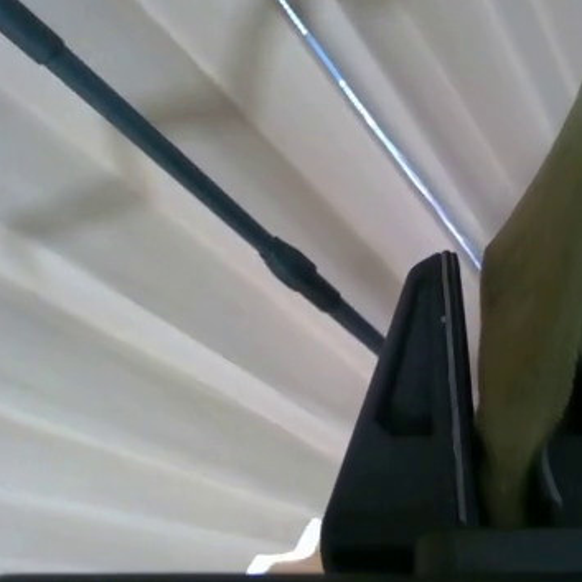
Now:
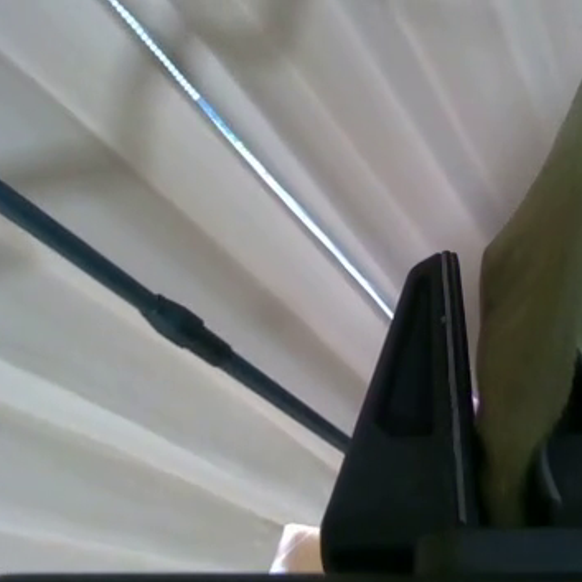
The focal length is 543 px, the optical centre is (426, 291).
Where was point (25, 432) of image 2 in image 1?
[138, 364]
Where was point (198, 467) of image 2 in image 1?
[288, 408]
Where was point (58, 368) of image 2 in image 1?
[169, 306]
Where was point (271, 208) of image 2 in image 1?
[374, 157]
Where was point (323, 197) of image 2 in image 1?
[426, 146]
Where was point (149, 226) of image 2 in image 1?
[256, 171]
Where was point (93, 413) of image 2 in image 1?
[198, 350]
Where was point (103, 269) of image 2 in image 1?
[229, 210]
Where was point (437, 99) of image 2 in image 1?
[548, 45]
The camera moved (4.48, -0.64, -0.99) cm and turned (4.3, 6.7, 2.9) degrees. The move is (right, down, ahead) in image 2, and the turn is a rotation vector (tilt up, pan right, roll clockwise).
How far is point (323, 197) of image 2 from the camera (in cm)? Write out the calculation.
In image 1: (426, 146)
Lens distortion: small
With the camera's turn undone = (426, 146) rotated by (-4.3, -6.7, -2.9) degrees = (356, 190)
Shift in x = 356 − 323 = 33 px
Pixels from centre = 356 − 426 = -70 px
Depth = (focal length × move right − pixels from centre × move ahead) ÷ shift = (543 × 4.48 − (-70) × (-0.99)) ÷ 33 = (2432.64 − 69.3) ÷ 33 = 2363.34 ÷ 33 = 71.6 cm
